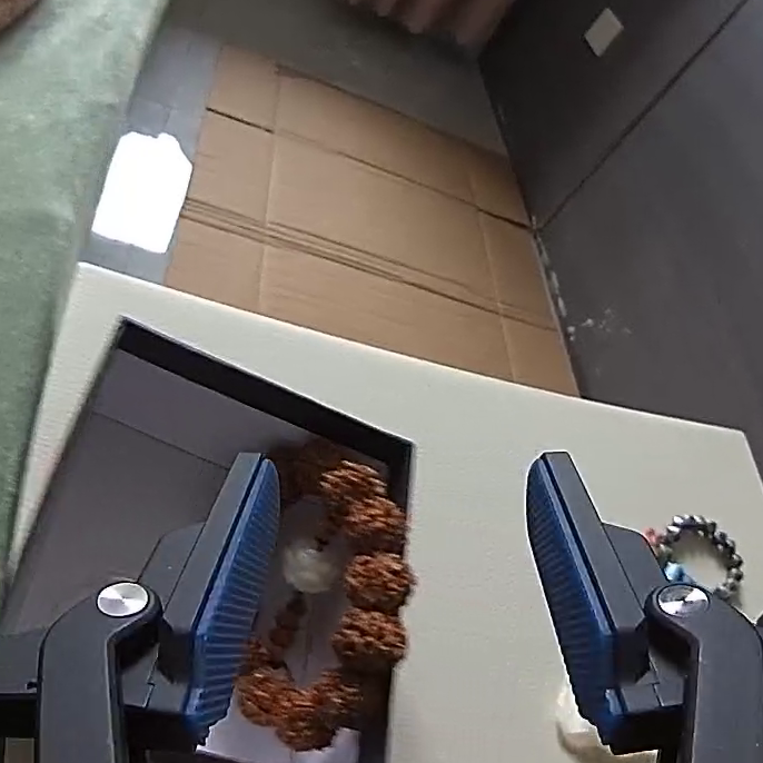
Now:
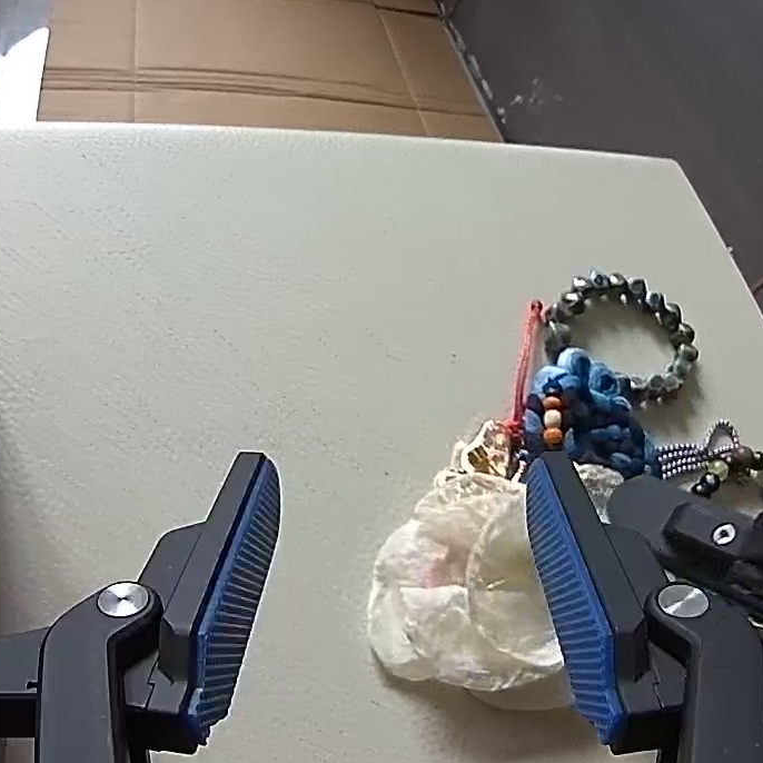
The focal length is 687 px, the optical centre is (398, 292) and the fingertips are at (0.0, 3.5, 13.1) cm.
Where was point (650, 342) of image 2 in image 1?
[712, 564]
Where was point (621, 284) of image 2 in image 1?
[701, 523]
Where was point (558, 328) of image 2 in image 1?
[664, 548]
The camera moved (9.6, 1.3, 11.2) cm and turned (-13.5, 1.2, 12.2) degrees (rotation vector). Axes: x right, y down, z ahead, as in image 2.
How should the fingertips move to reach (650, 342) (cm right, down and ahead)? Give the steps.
Match in image 1: (712, 564)
Lens distortion: too large to triangulate
Depth by eye ≈ 26.4 cm
Right of the camera ≈ 10.2 cm
Down from the camera ≈ 2.0 cm
From the fingertips = (right, down, depth) - fingertips = (10.2, 2.0, 26.4) - (0.0, 3.5, 13.1) = (10.2, -1.5, 13.3) cm
Would the fingertips close on that exact spot? no
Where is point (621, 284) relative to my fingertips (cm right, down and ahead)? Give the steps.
Match in image 1: (701, 523)
Lens distortion: too large to triangulate
Depth by eye ≈ 26.3 cm
Right of the camera ≈ 8.9 cm
Down from the camera ≈ -0.3 cm
From the fingertips = (right, down, depth) - fingertips = (8.9, -0.3, 26.3) - (0.0, 3.5, 13.1) = (8.9, -3.8, 13.2) cm
Would the fingertips close on that exact spot? no
